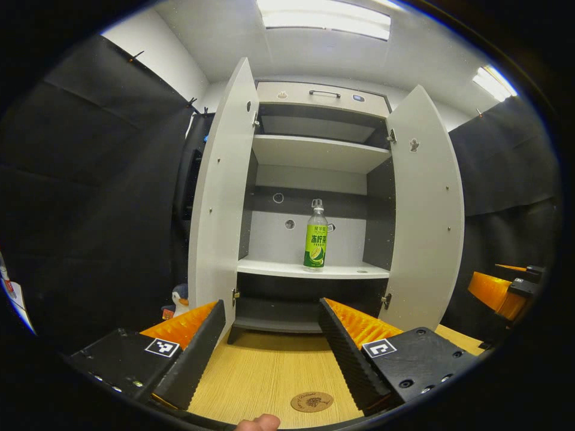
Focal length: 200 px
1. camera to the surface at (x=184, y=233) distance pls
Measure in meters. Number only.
0.938
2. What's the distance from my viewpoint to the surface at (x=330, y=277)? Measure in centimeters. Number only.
47.0
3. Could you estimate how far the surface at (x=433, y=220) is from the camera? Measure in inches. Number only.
13.2
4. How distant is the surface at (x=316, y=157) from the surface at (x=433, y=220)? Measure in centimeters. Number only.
46.2
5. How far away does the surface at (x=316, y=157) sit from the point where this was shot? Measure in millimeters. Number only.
656
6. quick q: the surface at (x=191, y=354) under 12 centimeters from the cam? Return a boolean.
true
